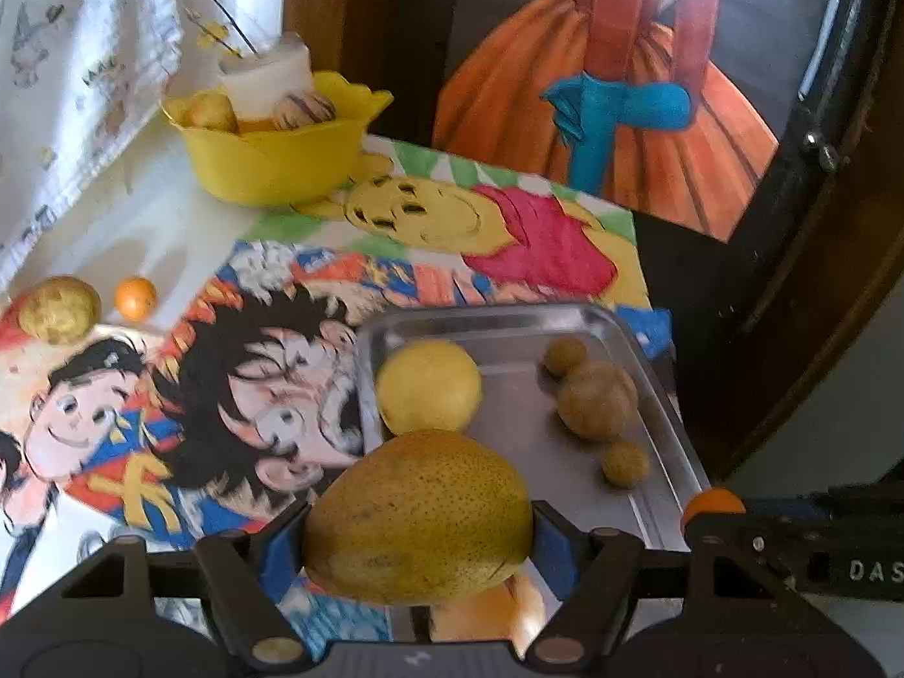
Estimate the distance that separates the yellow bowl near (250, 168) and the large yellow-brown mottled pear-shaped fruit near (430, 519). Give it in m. The Euclidean distance from the yellow bowl near (250, 168) to the large yellow-brown mottled pear-shaped fruit near (430, 519) measures 0.365 meters.
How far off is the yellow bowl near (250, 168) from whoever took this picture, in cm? The yellow bowl near (250, 168) is at a depth of 36.4 centimeters.
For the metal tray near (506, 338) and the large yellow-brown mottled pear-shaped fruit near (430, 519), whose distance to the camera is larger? Of the two, the metal tray near (506, 338) and the large yellow-brown mottled pear-shaped fruit near (430, 519), the farther is the metal tray.
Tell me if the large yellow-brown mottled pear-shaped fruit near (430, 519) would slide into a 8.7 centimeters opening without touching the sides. Yes
